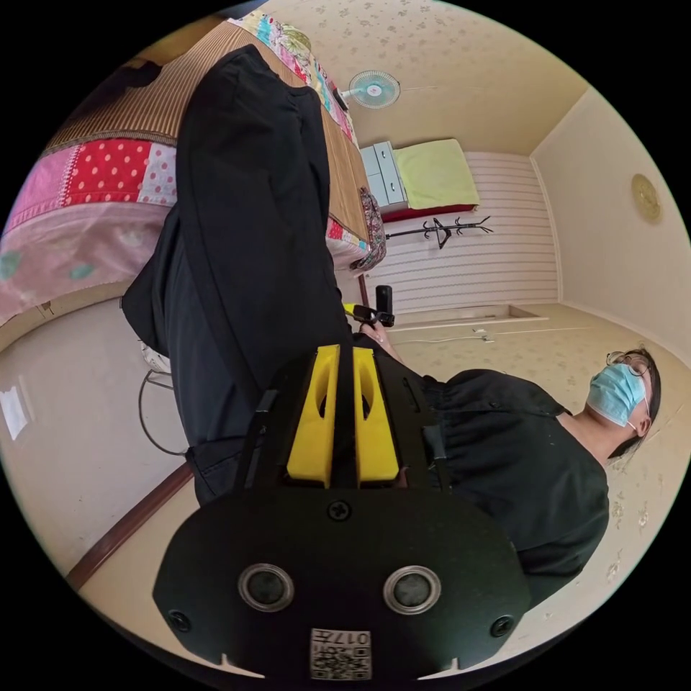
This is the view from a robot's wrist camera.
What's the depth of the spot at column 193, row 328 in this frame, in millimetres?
179 millimetres
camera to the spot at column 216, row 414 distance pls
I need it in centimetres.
18.8 centimetres
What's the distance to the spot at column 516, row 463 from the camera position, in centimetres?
18.5 centimetres
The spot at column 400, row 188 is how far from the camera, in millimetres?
1833 millimetres
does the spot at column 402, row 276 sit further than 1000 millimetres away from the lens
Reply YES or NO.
YES
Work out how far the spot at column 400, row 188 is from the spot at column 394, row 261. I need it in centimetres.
100.1 centimetres
